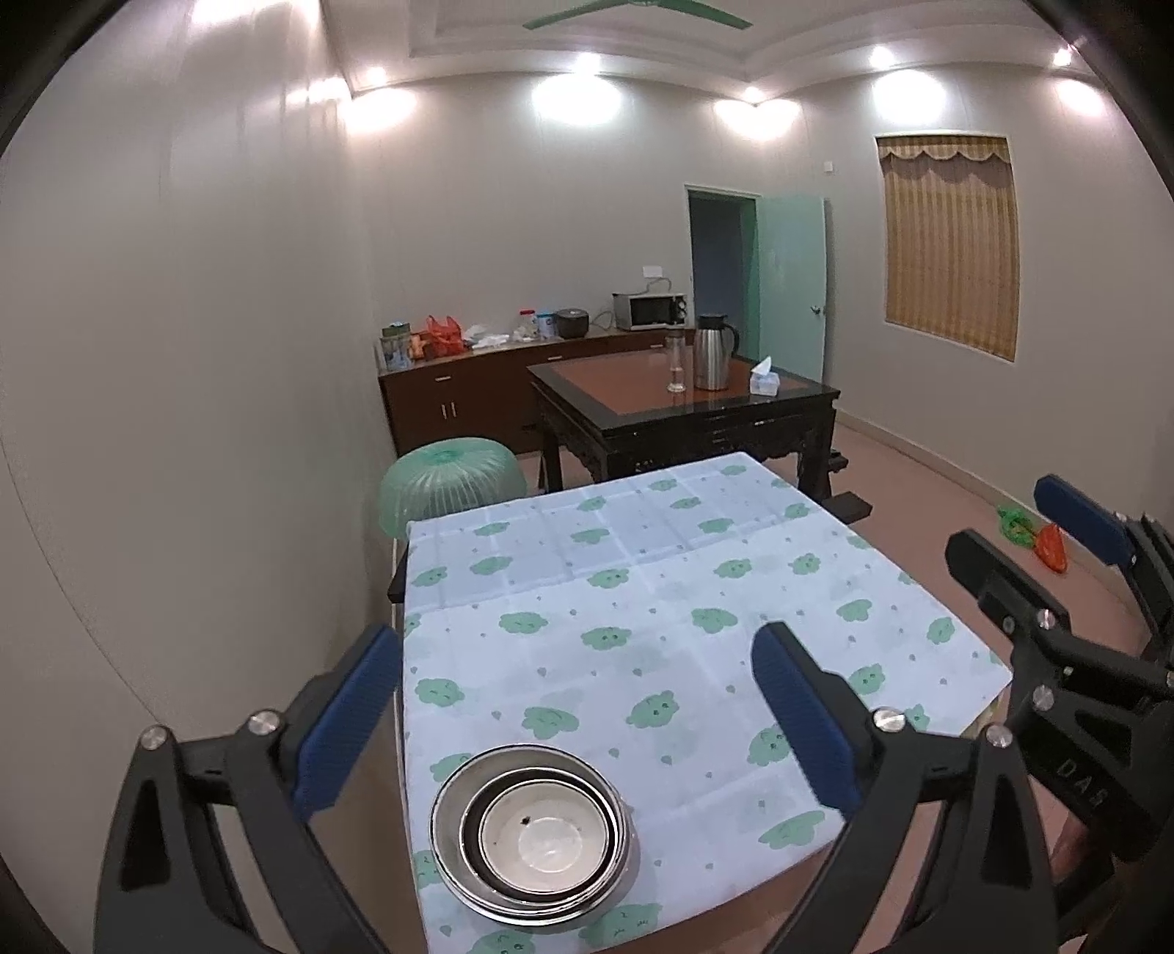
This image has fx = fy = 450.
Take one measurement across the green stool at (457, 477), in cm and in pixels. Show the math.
Physical size ~ 53.2 cm
Endpoints: (378, 507), (514, 456)
Apparent size = sqrt((514 - 378)**2 + (507 - 456)**2) = 145 px
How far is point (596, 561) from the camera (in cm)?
74.6
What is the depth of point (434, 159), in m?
2.404
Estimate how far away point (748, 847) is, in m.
0.310
